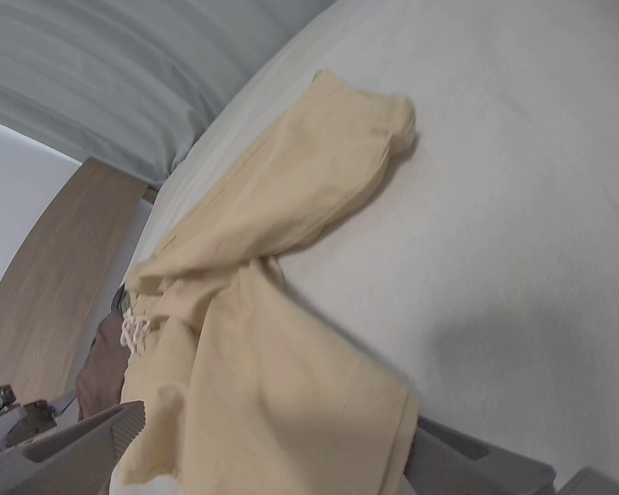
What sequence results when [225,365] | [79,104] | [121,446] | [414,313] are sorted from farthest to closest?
1. [79,104]
2. [225,365]
3. [414,313]
4. [121,446]

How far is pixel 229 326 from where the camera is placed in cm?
15.6

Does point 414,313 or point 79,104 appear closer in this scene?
point 414,313

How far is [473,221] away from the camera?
0.10 meters

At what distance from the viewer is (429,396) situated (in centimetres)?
7.9

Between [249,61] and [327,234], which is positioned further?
[249,61]

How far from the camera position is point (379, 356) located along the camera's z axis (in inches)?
3.87

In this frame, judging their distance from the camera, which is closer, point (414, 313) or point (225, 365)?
point (414, 313)

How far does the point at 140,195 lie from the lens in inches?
43.36

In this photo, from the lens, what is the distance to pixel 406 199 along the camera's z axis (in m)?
0.13

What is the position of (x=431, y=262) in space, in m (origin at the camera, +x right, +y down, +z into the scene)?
(0.055, 0.005, 0.106)

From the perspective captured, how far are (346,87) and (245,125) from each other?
12.67 inches

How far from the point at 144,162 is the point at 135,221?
336 millimetres

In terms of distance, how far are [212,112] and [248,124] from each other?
0.75 metres

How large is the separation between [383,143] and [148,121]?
4.164 feet

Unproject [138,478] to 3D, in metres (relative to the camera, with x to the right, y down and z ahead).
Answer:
(-0.111, 0.159, 0.091)

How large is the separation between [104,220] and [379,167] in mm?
1249

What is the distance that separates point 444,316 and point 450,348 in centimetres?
1.3

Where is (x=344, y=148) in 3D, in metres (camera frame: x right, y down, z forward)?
(0.023, -0.063, 0.153)

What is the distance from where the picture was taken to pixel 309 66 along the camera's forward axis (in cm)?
38.4

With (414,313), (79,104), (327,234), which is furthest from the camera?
(79,104)

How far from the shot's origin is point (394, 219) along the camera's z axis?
0.13 m

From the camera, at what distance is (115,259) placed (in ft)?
2.83
